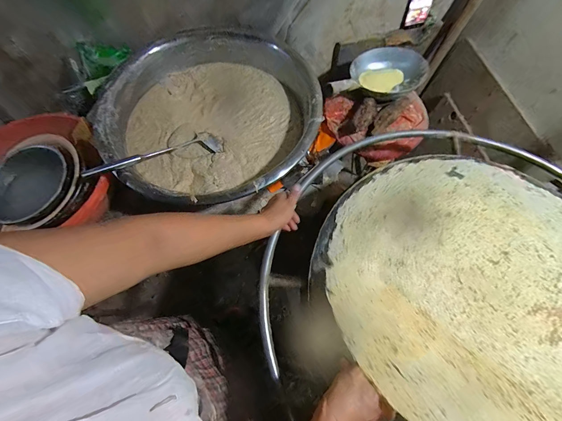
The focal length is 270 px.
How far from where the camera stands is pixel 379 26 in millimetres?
952

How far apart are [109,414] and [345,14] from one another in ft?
3.565

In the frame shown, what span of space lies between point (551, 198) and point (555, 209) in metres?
0.028

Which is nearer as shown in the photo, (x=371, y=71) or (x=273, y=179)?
(x=273, y=179)

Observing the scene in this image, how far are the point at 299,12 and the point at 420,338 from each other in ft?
2.901

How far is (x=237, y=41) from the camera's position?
0.923 m

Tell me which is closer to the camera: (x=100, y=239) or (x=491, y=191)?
(x=100, y=239)

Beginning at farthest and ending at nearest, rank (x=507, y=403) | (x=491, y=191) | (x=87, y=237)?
(x=491, y=191) > (x=507, y=403) > (x=87, y=237)

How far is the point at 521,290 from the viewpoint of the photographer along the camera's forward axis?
51.2cm

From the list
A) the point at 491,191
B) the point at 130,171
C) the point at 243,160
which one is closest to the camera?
the point at 491,191

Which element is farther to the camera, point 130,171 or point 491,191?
point 130,171

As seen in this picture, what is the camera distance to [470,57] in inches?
38.59

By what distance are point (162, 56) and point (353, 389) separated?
38.36 inches

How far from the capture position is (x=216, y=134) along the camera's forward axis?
80.9cm

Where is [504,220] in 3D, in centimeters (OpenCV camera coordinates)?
(46.4, 2.1, 56.8)

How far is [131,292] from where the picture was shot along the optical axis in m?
1.330

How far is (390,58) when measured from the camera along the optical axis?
0.889m

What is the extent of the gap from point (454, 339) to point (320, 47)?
35.67 inches

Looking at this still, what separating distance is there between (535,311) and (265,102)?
809 millimetres

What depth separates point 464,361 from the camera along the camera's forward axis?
0.422m

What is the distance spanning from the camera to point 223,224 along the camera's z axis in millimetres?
421

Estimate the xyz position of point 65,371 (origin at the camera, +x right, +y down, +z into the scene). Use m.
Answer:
(-0.155, 0.116, 0.197)

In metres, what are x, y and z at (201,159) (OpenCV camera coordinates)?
(-0.224, -0.144, 0.771)
